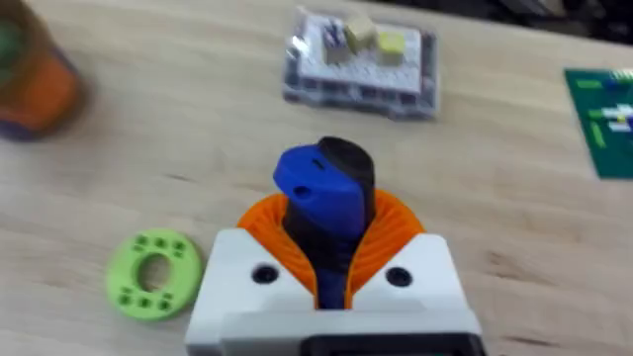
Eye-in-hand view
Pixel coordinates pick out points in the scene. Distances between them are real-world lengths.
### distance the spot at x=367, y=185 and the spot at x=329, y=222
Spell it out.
two centimetres

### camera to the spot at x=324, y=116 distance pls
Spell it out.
forty-five centimetres

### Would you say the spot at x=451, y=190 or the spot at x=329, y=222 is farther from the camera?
the spot at x=451, y=190

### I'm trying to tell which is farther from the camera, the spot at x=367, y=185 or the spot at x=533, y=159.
the spot at x=533, y=159

